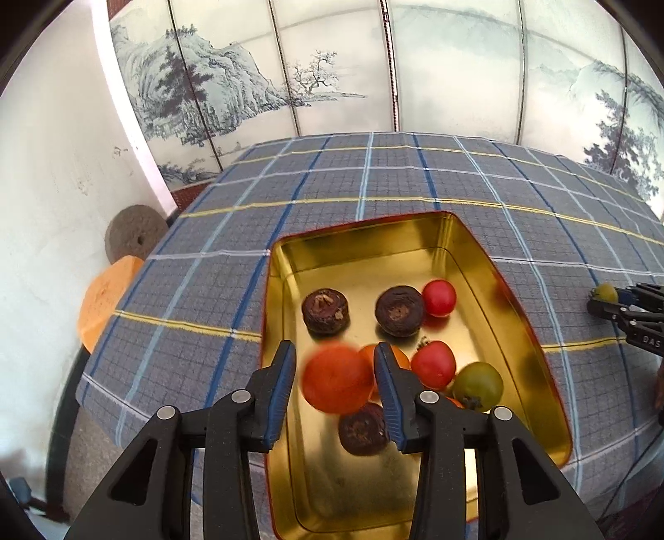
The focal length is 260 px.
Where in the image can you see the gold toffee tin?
[523,332]

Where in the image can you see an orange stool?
(103, 299)

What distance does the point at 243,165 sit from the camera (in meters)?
0.520

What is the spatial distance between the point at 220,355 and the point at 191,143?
141.7cm

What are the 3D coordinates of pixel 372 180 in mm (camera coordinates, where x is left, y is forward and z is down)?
(-61, 376, -158)

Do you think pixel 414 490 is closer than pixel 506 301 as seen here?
Yes

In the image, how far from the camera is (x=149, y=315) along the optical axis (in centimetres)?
25.7

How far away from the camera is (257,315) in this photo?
23.6 cm

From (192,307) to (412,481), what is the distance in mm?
267

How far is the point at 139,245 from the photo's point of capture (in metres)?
1.193

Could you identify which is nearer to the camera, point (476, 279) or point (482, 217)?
point (476, 279)

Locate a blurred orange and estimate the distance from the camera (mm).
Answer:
(338, 380), 105 mm

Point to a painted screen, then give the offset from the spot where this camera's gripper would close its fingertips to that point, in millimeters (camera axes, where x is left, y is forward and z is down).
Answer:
(373, 74), offset (-145, 552, -770)

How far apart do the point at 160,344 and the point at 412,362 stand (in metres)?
0.250

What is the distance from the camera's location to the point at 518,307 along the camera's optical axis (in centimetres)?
14.3

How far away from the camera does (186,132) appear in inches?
41.83

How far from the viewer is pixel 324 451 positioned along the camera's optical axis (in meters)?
0.148

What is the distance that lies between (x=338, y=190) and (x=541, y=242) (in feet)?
0.980

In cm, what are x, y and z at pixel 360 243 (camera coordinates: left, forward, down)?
(-2.6, 24.2, -3.6)

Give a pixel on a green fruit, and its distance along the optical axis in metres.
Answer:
(477, 386), 0.131 metres

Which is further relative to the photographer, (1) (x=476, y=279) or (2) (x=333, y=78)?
(2) (x=333, y=78)

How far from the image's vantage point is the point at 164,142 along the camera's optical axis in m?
1.103

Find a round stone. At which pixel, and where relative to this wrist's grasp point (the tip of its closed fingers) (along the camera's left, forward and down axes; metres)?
(133, 239), offset (1.173, 1.013, -0.282)
